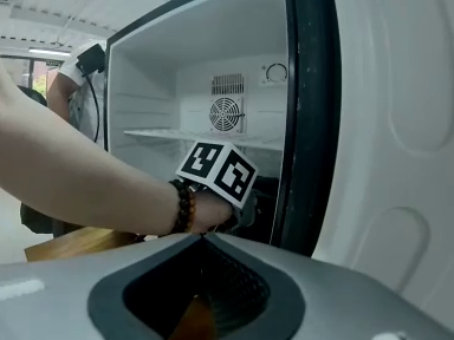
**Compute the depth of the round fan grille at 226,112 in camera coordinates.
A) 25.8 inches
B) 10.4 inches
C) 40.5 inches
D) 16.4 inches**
D

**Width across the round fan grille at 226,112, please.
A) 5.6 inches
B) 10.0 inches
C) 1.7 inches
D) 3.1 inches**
D

